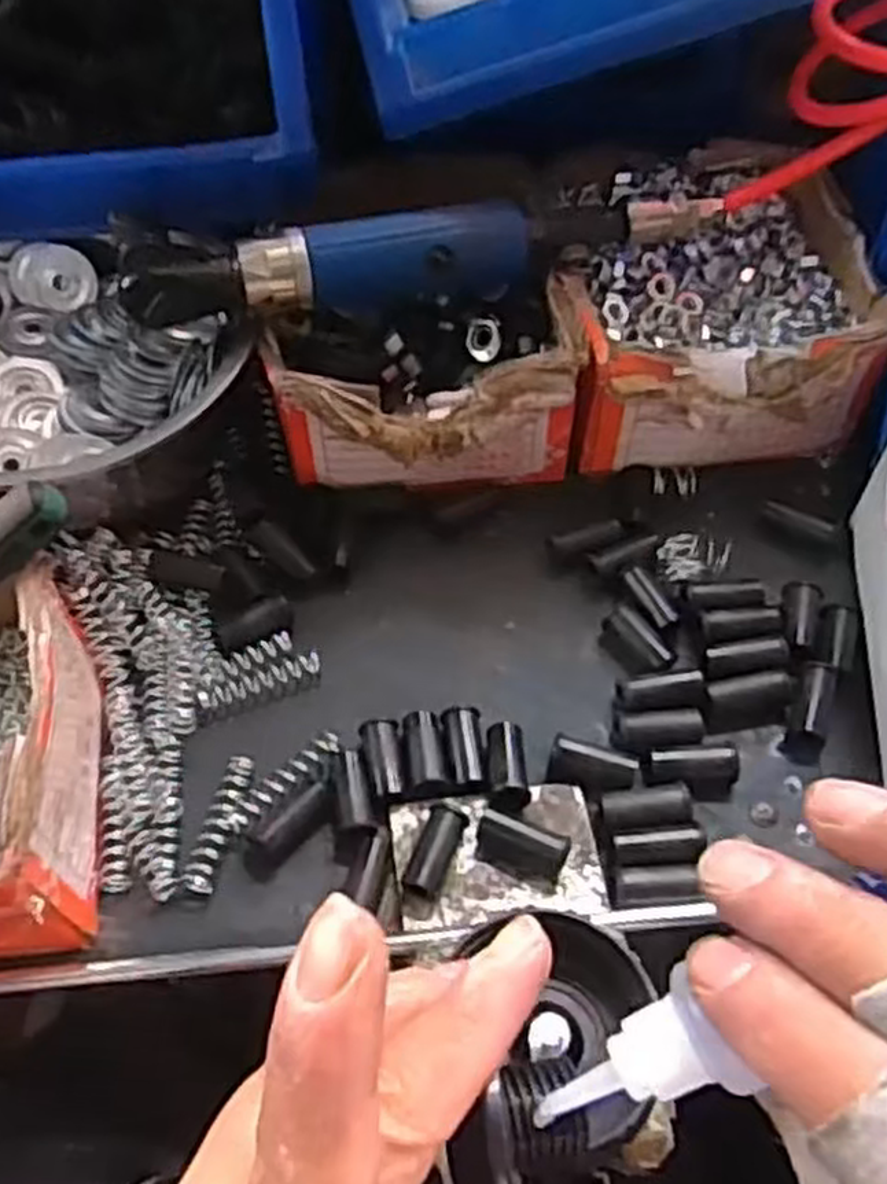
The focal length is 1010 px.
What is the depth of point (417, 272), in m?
0.43
